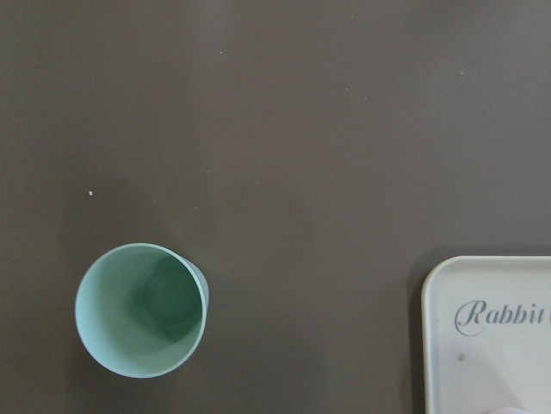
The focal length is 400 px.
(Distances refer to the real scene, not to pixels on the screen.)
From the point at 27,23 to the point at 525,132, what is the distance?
428 mm

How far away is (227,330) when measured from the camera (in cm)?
31.3

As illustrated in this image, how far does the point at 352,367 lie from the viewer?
0.312 meters

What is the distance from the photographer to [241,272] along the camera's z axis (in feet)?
1.042

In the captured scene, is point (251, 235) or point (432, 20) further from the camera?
point (432, 20)

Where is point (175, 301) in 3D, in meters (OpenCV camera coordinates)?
(-0.079, 0.072, 0.312)

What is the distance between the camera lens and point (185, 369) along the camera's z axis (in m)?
0.310

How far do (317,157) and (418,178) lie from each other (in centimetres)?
8.5

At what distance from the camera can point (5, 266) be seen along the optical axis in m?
0.314

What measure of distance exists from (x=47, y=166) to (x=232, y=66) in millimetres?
171

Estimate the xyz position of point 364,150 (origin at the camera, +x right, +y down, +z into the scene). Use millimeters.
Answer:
(73, -48, 330)

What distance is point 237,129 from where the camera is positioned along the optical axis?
1.080 feet

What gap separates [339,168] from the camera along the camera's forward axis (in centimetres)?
32.8

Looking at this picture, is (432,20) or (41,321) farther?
(432,20)

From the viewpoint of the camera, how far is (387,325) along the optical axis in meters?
0.316

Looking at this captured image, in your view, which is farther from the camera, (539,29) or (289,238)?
(539,29)

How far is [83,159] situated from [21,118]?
0.203 feet

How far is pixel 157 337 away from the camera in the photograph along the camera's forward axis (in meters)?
0.290

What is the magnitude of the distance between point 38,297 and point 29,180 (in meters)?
0.093

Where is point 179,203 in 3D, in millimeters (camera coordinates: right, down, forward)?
(-77, -5, 322)

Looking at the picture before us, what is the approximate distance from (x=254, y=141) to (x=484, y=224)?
0.200 metres
